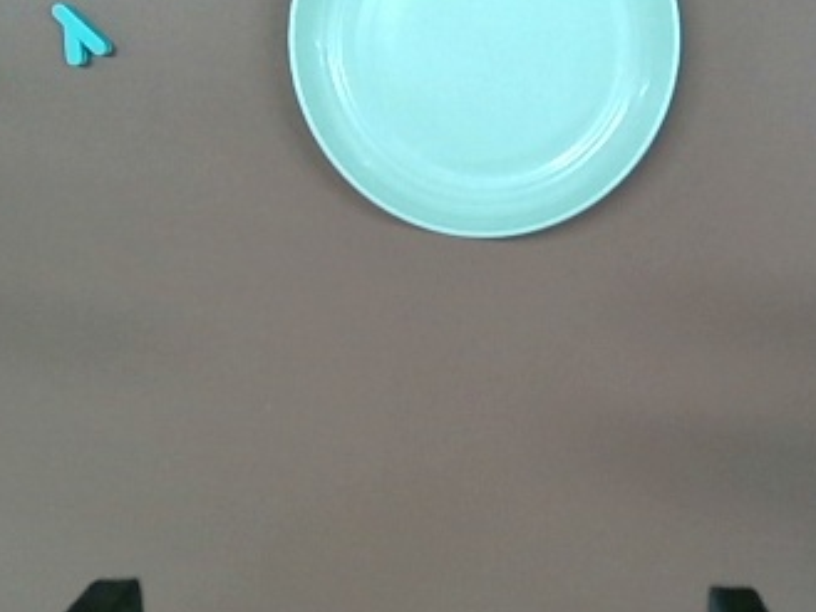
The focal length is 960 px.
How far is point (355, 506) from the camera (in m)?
0.578
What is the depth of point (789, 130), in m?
0.518
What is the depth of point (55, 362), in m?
0.563
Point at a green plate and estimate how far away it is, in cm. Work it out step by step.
Pixel: (484, 35)
Endpoints: (288, 39), (680, 39)
Size in the image = 680 - 288 = 392 px
True size: about 20.0 cm
Depth = focal length * true size / size in the image = 960 * 20.0 / 392 = 49.0 cm
